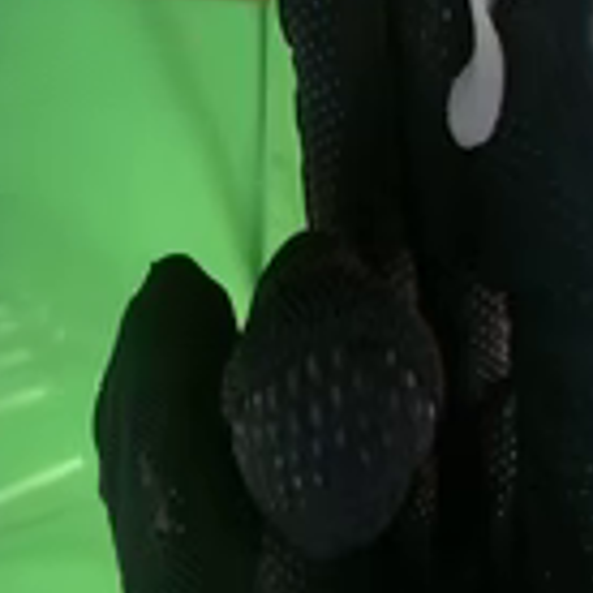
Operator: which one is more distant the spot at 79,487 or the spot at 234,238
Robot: spot at 234,238
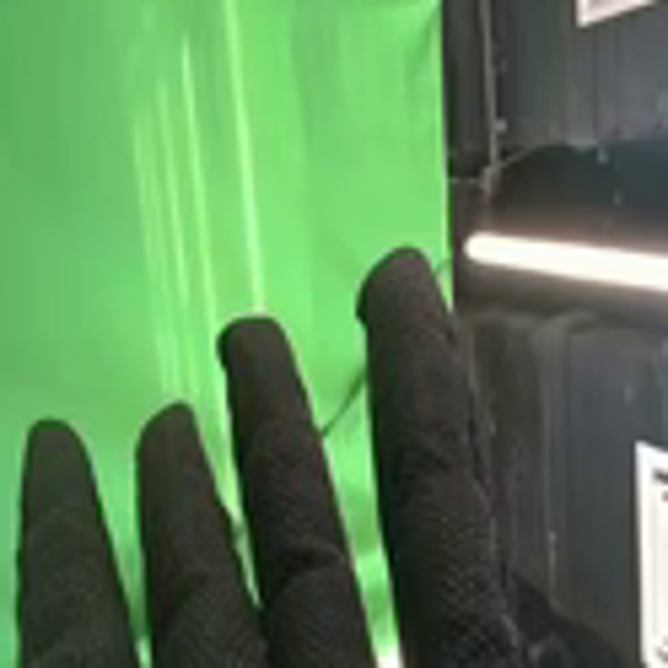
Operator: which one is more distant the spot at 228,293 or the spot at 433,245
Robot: spot at 433,245
